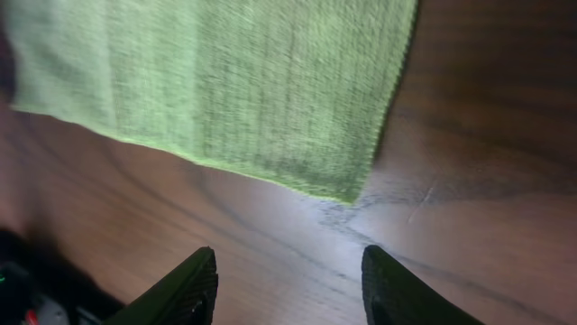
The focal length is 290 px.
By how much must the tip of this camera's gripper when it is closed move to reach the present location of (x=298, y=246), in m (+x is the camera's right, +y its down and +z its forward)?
(0.008, 0.013, 0.071)

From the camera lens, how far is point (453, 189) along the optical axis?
12.1 cm

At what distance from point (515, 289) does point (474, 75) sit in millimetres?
90

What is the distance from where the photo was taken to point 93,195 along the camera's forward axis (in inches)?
9.95

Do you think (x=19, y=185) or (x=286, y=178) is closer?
(x=286, y=178)

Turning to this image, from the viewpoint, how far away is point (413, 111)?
0.394ft

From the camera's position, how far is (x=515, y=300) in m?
0.122

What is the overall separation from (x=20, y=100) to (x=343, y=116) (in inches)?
11.90

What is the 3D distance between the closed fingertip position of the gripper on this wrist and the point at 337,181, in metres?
0.060

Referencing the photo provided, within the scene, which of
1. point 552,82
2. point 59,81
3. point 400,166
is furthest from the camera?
point 59,81

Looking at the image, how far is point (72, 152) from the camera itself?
0.817ft

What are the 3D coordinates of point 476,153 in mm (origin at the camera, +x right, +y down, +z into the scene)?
(75, -3, 114)

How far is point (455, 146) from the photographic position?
11.6cm

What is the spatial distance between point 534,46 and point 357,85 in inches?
2.39

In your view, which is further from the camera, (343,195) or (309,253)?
(309,253)

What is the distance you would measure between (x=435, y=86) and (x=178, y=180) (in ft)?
0.526

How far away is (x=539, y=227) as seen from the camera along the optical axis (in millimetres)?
111

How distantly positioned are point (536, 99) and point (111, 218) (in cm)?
28.8

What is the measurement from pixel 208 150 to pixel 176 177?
0.041 meters

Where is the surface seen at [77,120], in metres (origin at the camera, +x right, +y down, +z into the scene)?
(-0.165, -0.032, 0.230)

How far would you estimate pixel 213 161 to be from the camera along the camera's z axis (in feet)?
0.567

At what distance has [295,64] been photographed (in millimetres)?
137

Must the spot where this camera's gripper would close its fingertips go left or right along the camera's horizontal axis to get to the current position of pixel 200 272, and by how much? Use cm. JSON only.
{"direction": "left", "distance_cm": 2.4}

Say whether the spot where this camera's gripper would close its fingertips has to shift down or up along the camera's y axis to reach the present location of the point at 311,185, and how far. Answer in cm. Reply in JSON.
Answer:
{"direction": "up", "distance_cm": 2.2}

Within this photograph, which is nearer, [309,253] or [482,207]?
[482,207]

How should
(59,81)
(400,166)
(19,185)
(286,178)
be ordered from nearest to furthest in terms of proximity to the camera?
(400,166)
(286,178)
(59,81)
(19,185)

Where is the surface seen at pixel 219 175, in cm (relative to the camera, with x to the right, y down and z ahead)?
(-4.0, 0.9, 17.9)
